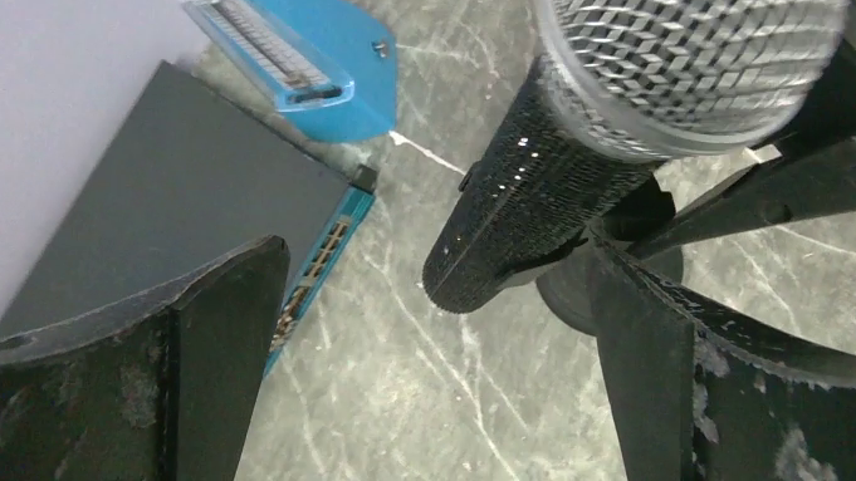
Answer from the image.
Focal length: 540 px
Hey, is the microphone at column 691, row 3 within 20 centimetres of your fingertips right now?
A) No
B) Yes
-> B
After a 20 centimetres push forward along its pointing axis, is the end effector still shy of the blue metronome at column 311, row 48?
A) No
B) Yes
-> B
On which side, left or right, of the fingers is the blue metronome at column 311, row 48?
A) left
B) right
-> A
